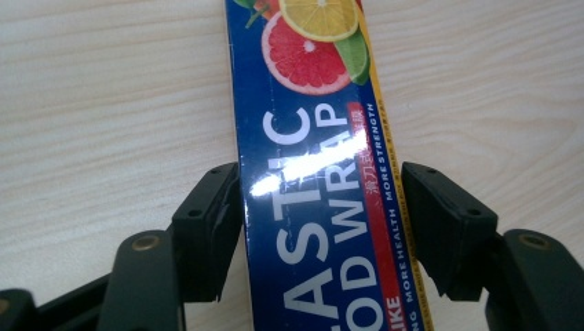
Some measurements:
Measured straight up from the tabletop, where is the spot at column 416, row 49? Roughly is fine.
About 0 centimetres
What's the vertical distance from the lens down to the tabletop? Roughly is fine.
About 13 centimetres
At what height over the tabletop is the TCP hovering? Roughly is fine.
About 3 centimetres
